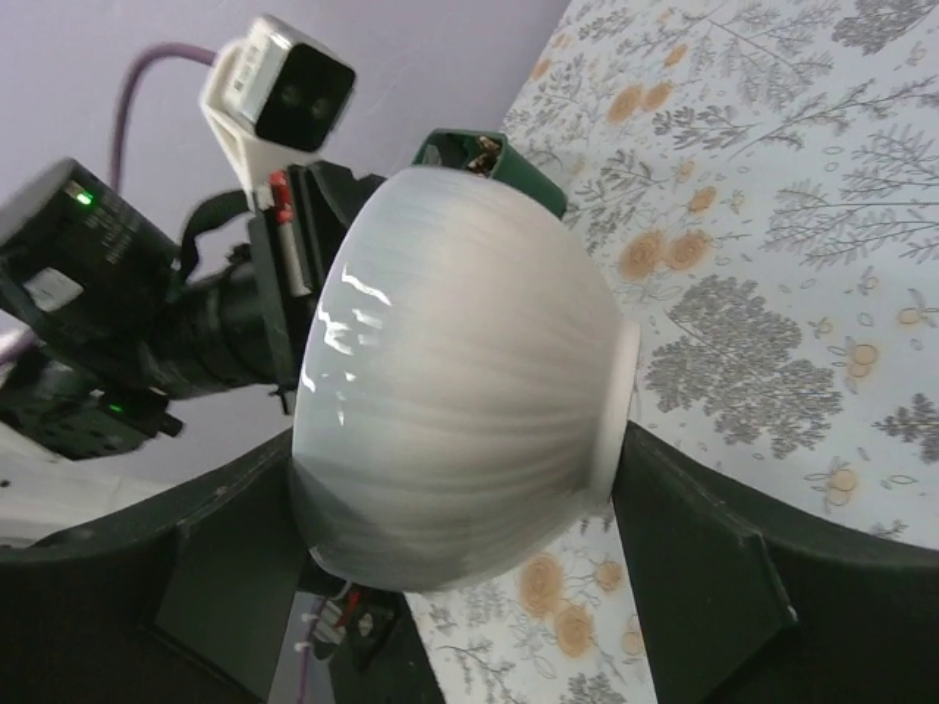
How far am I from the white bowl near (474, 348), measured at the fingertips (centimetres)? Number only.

4.4

